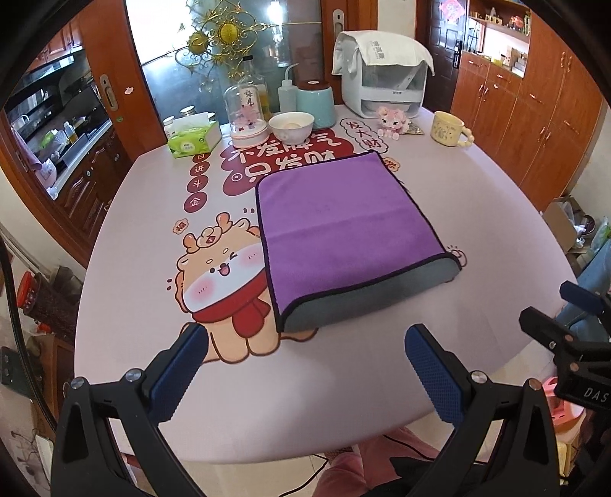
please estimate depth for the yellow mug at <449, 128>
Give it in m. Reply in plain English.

The picture puts the yellow mug at <449, 128> at a depth of 0.487 m.

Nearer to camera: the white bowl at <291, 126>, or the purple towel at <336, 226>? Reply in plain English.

Of the white bowl at <291, 126> and the purple towel at <336, 226>, the one in front from the camera's view is the purple towel.

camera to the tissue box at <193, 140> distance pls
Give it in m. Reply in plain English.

The z-distance from the camera to the tissue box at <193, 140> is 0.524 m.

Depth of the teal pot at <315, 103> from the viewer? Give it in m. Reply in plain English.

The z-distance from the camera to the teal pot at <315, 103> is 0.517 m.

